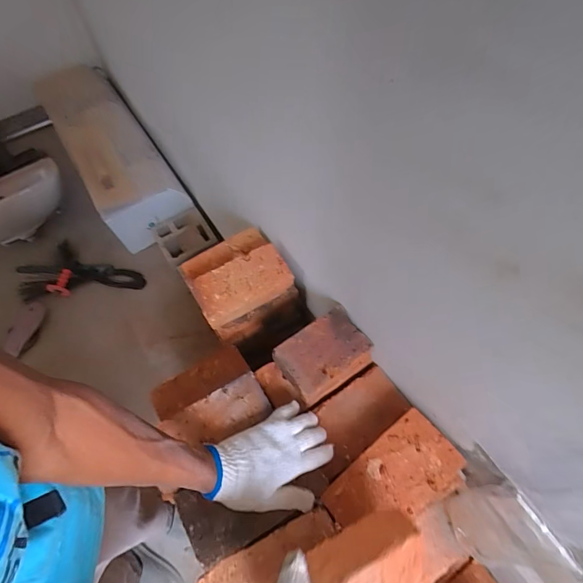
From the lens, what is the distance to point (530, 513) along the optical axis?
44.1cm

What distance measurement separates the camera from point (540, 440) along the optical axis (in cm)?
36.2

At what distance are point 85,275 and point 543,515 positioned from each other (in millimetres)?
1495

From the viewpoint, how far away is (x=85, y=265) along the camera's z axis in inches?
55.63

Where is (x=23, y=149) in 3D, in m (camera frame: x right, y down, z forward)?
(-1.212, -0.645, 1.649)

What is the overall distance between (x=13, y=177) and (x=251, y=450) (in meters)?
1.575

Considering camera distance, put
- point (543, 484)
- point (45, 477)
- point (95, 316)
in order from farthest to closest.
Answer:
point (95, 316), point (543, 484), point (45, 477)

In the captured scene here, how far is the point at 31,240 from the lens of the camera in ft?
4.711

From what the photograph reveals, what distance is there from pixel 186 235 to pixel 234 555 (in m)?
1.122

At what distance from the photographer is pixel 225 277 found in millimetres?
721

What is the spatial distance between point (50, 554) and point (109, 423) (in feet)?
0.451

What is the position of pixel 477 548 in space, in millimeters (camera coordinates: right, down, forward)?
(282, 390, 553)

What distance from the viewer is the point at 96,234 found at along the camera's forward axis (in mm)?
1443

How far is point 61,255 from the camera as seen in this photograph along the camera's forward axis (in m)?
1.445

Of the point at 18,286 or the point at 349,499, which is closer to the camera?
the point at 349,499

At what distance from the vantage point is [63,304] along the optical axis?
134.9cm

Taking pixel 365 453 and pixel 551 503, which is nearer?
pixel 551 503

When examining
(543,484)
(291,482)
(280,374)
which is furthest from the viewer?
(280,374)

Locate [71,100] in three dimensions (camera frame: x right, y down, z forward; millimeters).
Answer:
(-880, -762, 1456)

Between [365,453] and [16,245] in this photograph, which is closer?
[365,453]

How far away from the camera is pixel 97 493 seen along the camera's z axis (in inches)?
17.76

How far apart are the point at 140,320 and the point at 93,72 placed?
1156mm

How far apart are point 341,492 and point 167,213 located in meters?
1.162
